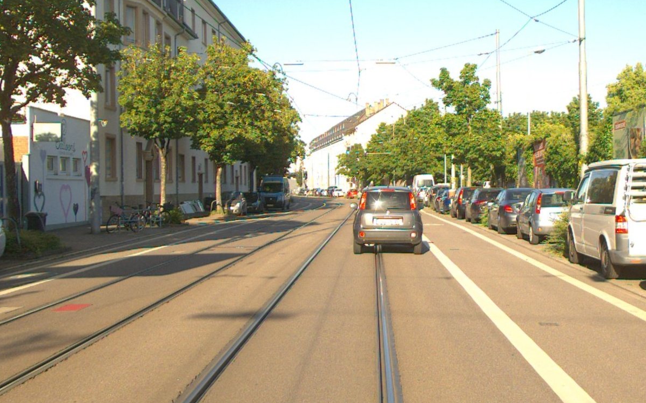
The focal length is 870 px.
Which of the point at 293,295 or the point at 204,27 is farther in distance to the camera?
the point at 204,27

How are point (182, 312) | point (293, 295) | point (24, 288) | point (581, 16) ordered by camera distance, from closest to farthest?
1. point (182, 312)
2. point (293, 295)
3. point (24, 288)
4. point (581, 16)

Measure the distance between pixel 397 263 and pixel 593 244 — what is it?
3.90m

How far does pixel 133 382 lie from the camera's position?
7.20 metres

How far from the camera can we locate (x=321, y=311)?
11039 mm

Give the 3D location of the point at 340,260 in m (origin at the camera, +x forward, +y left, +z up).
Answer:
(18.62, -0.36, -1.20)

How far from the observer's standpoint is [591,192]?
1652cm

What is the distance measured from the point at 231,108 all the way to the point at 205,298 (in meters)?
40.3

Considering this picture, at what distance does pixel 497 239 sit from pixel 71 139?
18.2 meters

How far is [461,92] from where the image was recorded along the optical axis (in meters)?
46.8

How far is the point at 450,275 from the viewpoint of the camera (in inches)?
598

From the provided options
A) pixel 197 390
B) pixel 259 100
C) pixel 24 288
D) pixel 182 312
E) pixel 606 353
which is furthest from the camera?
pixel 259 100

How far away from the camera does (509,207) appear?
27.8 m

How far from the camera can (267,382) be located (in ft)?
23.3

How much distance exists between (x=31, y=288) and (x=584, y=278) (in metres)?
9.45

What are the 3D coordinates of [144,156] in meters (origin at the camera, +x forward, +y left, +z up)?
(44.97, 8.97, 2.18)

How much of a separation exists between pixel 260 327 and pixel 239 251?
11902 mm

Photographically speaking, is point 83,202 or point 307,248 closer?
point 307,248

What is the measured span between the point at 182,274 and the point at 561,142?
75.6ft

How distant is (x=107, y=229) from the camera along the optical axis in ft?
115

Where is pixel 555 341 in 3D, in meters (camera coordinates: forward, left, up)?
(8.90, -2.41, -1.38)

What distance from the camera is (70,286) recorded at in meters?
15.0

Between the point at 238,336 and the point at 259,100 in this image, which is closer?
the point at 238,336
